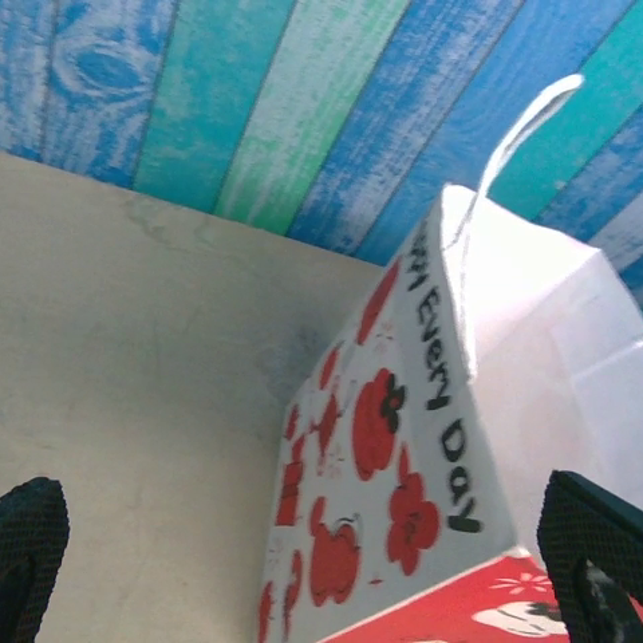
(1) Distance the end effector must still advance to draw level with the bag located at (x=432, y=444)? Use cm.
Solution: About 9.6 cm
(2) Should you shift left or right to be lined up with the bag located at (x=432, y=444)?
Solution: Right
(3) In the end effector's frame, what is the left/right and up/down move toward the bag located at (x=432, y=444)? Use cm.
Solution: Right: 5.2 cm, down: 6.7 cm
